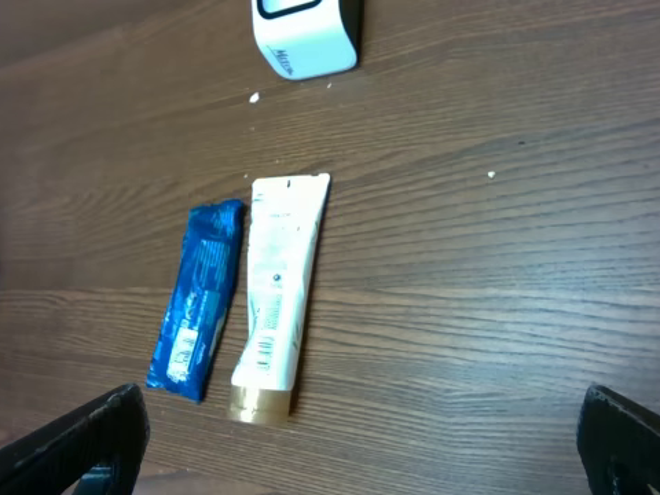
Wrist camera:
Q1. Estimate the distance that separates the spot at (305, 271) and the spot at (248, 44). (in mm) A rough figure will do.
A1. 291mm

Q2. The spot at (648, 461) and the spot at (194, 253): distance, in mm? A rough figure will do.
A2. 382mm

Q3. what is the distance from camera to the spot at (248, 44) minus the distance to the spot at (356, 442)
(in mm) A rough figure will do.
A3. 169mm

